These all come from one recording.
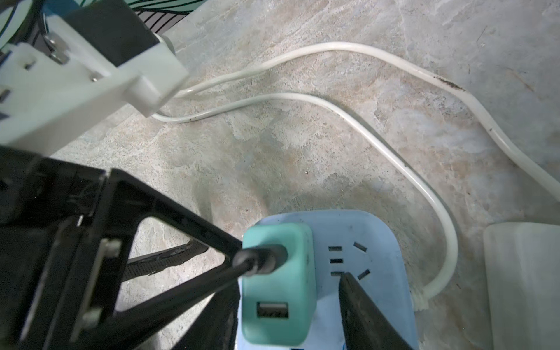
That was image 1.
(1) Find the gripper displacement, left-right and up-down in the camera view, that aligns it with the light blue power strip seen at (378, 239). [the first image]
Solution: 5.2 centimetres right, 0.7 centimetres up
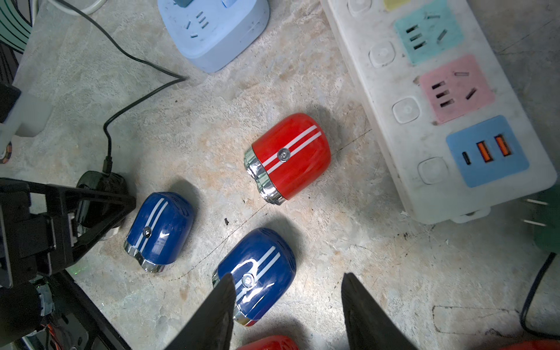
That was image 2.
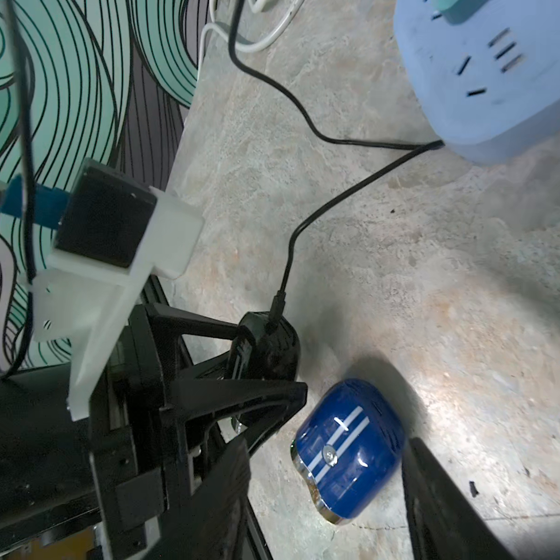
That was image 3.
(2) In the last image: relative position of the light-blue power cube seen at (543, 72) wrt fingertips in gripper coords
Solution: 7.8 centimetres right, 9.8 centimetres up, 6.8 centimetres forward
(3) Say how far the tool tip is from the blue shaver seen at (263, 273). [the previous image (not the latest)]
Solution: 7.2 centimetres
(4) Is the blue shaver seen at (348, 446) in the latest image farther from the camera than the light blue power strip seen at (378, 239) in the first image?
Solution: yep
